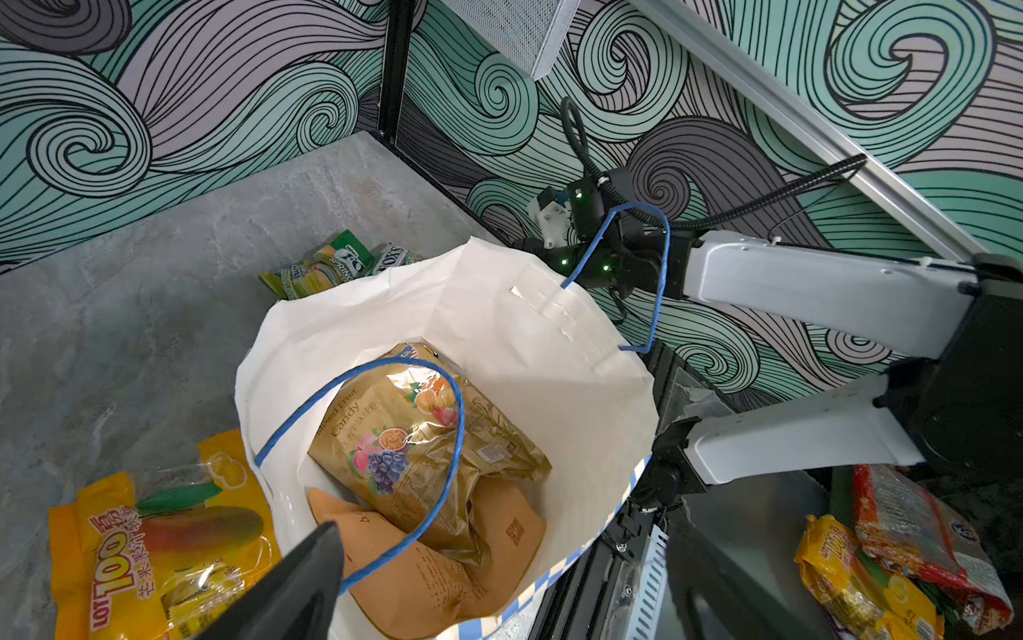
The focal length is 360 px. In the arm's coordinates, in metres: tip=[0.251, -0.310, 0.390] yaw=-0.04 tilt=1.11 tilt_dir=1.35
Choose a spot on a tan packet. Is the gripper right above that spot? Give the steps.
Tan packet: pixel (428, 592)
Going straight down, the gripper lands at: (388, 579)
Offset right in the image: about 0.035 m
Offset up in the image: about -0.009 m
Image right, in the arm's axes = (cos(yaw), sin(yaw)) = (cos(-0.04), sin(-0.04)) = (0.999, -0.040)
Image up, in the arm's axes = (-sin(yaw), cos(yaw)) = (0.040, 0.999)
Move = offset right * image right + offset up * image up = 0.035 * (0.999, -0.040) + (-0.009) * (0.040, 0.999) = (0.035, -0.010) m
Target = tip + move = (0.251, -0.310) + (0.035, -0.010) = (0.286, -0.320) m
Length of the move = sqrt(0.035^2 + (-0.010)^2) = 0.036 m
Lined up (within 0.02 m)? 0.036 >= 0.02, so no
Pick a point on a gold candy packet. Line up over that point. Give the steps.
Gold candy packet: pixel (385, 434)
Going straight down, the gripper lands at: (388, 579)
Offset right in the image: about -0.021 m
Offset up in the image: about 0.127 m
Image right, in the arm's axes = (cos(yaw), sin(yaw)) = (cos(-0.04), sin(-0.04)) = (0.999, -0.040)
Image up, in the arm's axes = (-sin(yaw), cos(yaw)) = (0.040, 0.999)
Move = offset right * image right + offset up * image up = -0.021 * (0.999, -0.040) + 0.127 * (0.040, 0.999) = (-0.016, 0.128) m
Target = tip + move = (0.251, -0.310) + (-0.016, 0.128) = (0.235, -0.182) m
Length of the move = sqrt((-0.016)^2 + 0.128^2) = 0.129 m
Lined up before moving (within 0.02 m)? 0.129 >= 0.02, so no
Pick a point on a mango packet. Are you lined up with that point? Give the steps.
Mango packet: pixel (151, 572)
Going straight down, the gripper lands at: (388, 579)
Offset right in the image: about -0.179 m
Offset up in the image: about 0.005 m
Image right, in the arm's axes = (cos(yaw), sin(yaw)) = (cos(-0.04), sin(-0.04)) = (0.999, -0.040)
Image up, in the arm's axes = (-sin(yaw), cos(yaw)) = (0.040, 0.999)
Move = offset right * image right + offset up * image up = -0.179 * (0.999, -0.040) + 0.005 * (0.040, 0.999) = (-0.179, 0.012) m
Target = tip + move = (0.251, -0.310) + (-0.179, 0.012) = (0.072, -0.298) m
Length of the move = sqrt((-0.179)^2 + 0.012^2) = 0.179 m
Lined up (within 0.02 m)? 0.179 >= 0.02, so no
